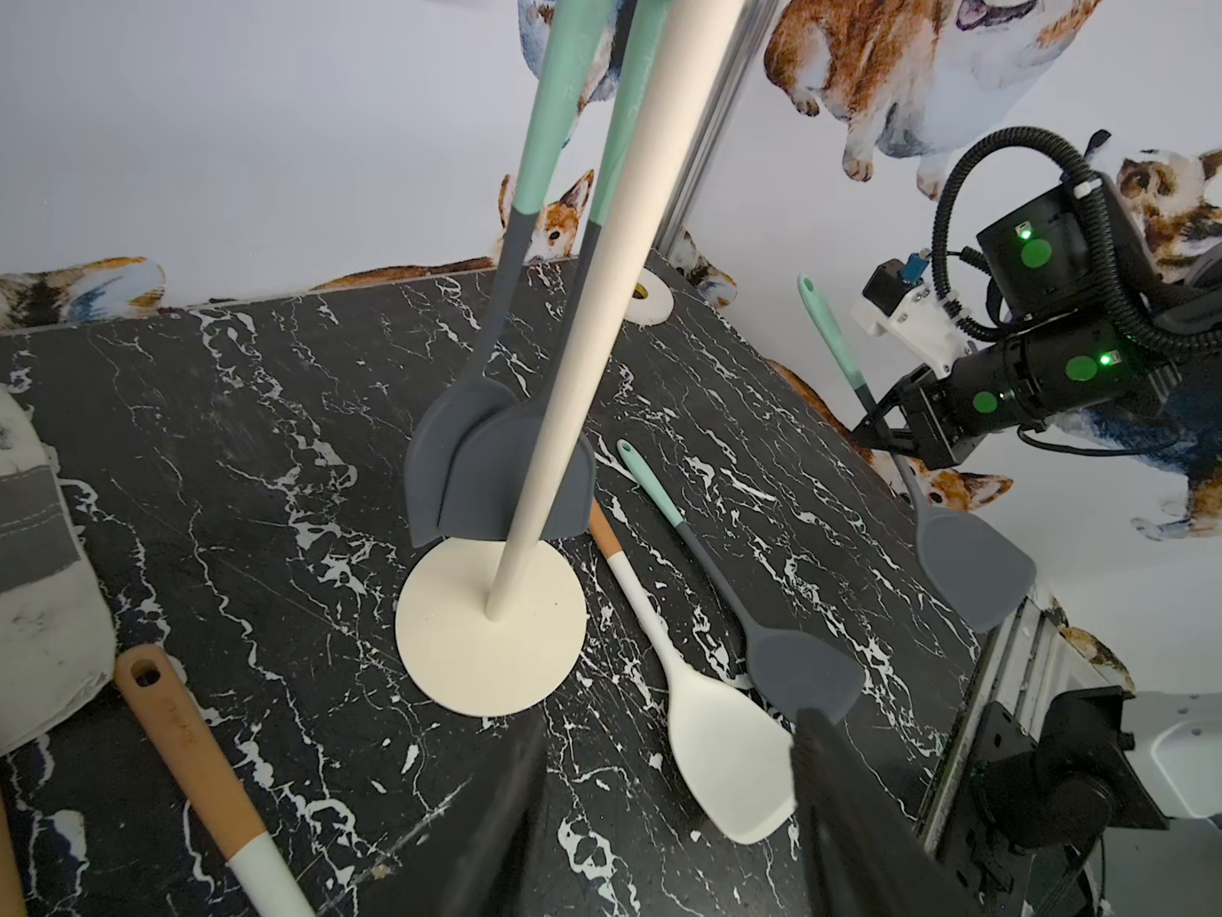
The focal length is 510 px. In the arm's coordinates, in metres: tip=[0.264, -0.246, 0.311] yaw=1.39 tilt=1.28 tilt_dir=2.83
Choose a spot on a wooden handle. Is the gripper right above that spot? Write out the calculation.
Wooden handle: pixel (156, 695)
Spot straight below the gripper: (462, 906)
Error right in the image ≈ -0.182 m
Error up in the image ≈ 0.074 m
Image right, in the arm's axes = (cos(yaw), sin(yaw)) = (cos(1.39), sin(1.39)) = (0.180, 0.984)
Image up, in the arm's axes = (-sin(yaw), cos(yaw)) = (-0.984, 0.180)
Move = error right × image right + error up × image up = -0.182 × (0.180, 0.984) + 0.074 × (-0.984, 0.180) = (-0.106, -0.166) m
Goal = tip + move = (0.264, -0.246) + (-0.106, -0.166) = (0.158, -0.412) m
Length of the move = √((-0.106)² + (-0.166)²) = 0.197 m
Lined up (within 0.02 m)? 0.197 ≥ 0.02, so no
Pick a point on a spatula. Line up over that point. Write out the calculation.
Spatula: pixel (803, 673)
Spot straight below the gripper: (462, 906)
Error right in the image ≈ 0.246 m
Error up in the image ≈ 0.153 m
Image right, in the arm's axes = (cos(yaw), sin(yaw)) = (cos(1.39), sin(1.39)) = (0.180, 0.984)
Image up, in the arm's axes = (-sin(yaw), cos(yaw)) = (-0.984, 0.180)
Move = error right × image right + error up × image up = 0.246 × (0.180, 0.984) + 0.153 × (-0.984, 0.180) = (-0.106, 0.270) m
Goal = tip + move = (0.264, -0.246) + (-0.106, 0.270) = (0.158, 0.024) m
Length of the move = √((-0.106)² + 0.270²) = 0.290 m
Lined up before the move (within 0.02 m)? 0.290 ≥ 0.02, so no
